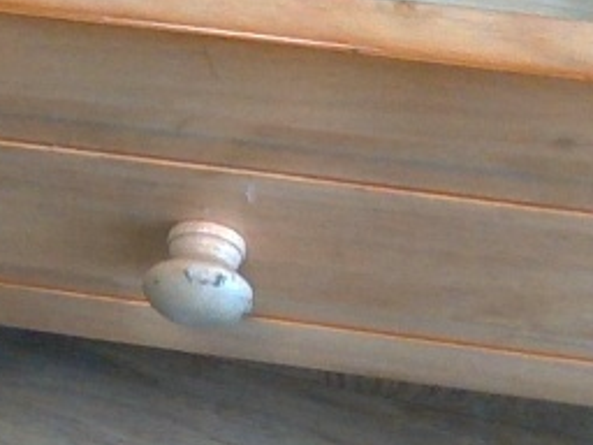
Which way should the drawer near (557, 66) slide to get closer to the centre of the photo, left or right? Left.
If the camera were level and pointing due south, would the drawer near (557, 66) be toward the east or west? West.
